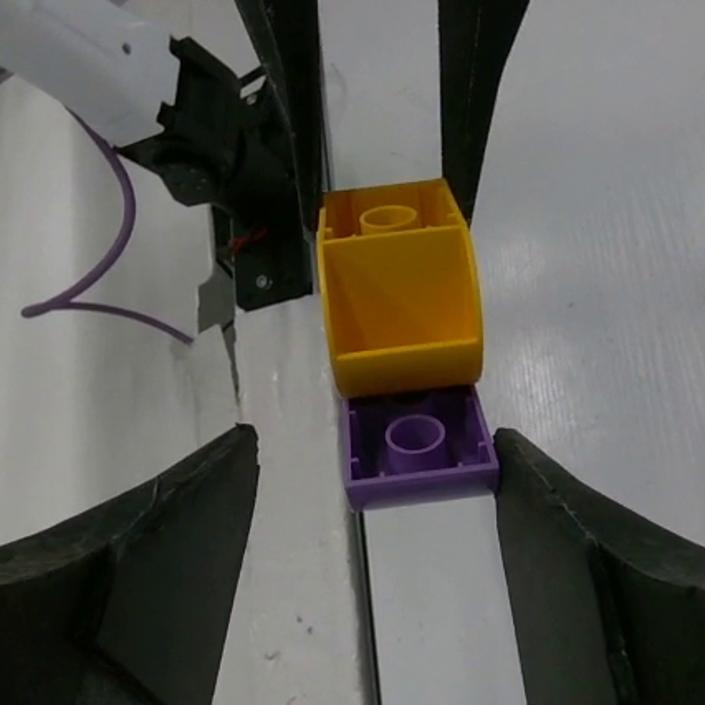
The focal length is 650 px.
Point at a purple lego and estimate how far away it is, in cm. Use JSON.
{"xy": [417, 447], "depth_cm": 14.3}
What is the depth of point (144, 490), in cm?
10.5
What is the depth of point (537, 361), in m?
0.41
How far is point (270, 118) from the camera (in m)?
0.55
